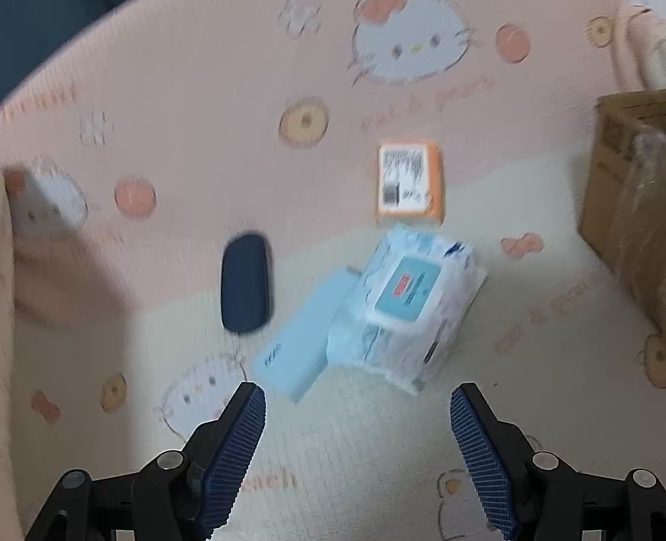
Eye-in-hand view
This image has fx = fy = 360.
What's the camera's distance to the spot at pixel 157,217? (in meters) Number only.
0.491
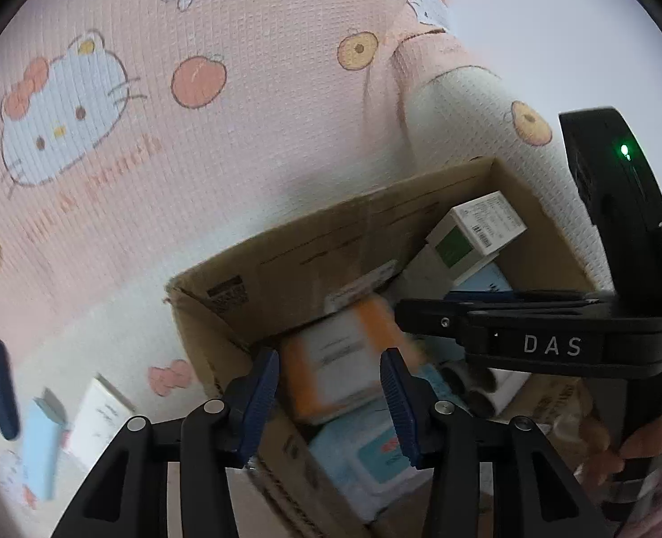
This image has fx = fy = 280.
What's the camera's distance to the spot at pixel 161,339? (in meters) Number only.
0.272
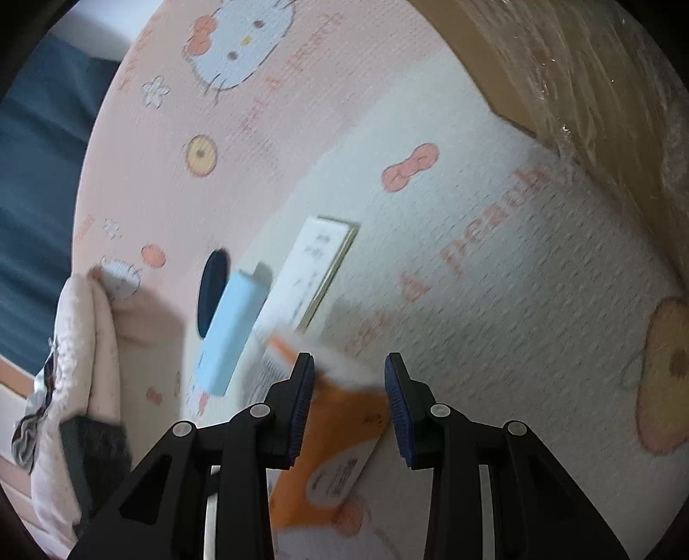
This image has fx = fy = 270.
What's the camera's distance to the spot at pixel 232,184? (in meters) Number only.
0.370
